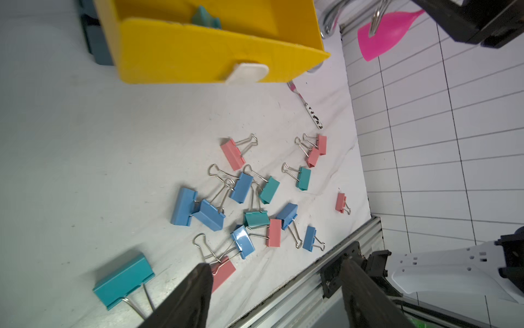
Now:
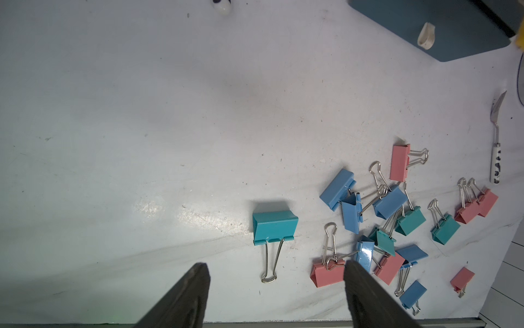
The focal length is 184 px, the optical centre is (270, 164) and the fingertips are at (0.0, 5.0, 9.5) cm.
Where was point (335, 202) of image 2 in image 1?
[186, 219]
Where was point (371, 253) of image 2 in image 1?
[249, 234]
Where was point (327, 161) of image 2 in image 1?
[159, 191]
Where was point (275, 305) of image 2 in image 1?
out of view
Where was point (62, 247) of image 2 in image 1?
out of view
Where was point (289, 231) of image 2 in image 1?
[144, 272]
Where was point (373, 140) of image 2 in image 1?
[198, 151]
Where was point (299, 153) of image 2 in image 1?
[121, 201]
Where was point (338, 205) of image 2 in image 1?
[193, 218]
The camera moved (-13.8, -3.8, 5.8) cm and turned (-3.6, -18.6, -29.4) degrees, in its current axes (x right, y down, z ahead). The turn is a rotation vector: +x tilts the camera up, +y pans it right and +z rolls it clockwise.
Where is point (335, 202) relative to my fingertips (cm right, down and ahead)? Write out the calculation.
In image 1: (186, 219)
Lens distortion: small
Corrected for the turn = (186, 219) rotated by (3.6, 18.6, 29.4) degrees = (238, 173)
Disparity in x = 238 - 335 = -97 px
Pixels from centre = 238 - 270 = -32 px
Depth = (focal length * move right - pixels from centre * move ahead) / disparity = (184 * (-13.8) - (-32) * 5.8) / (-97) = (-2539.2 - (-185.6)) / (-97) = -2353.6 / (-97) = 24.3 cm
Right of the camera ≈ 8.4 cm
Down from the camera ≈ 4.7 cm
From the fingertips = (right, down, depth) - fingertips = (8.4, 4.7, 24.3) - (0.0, 5.0, 9.5) = (8.4, -0.3, 14.8) cm
If I closed now, would that point be between the fingertips? no
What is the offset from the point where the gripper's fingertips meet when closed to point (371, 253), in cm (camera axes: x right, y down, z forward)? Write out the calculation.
In image 1: (249, 234)
Lens distortion: small
Corrected for the turn = (249, 234) rotated by (3.6, 18.6, 29.4) degrees = (278, 217)
Disparity in x = 278 - 371 = -93 px
Pixels from centre = 278 - 270 = 8 px
Depth = (focal length * move right - pixels from centre * move ahead) / disparity = (184 * (-13.8) - 8 * 5.8) / (-93) = (-2539.2 - 46.4) / (-93) = -2585.6 / (-93) = 27.8 cm
Right of the camera ≈ 15.2 cm
Down from the camera ≈ 12.5 cm
From the fingertips = (right, down, depth) - fingertips = (15.2, 12.5, 27.8) - (0.0, 5.0, 9.5) = (15.2, 7.5, 18.3) cm
If I closed now, would that point be between the fingertips? no
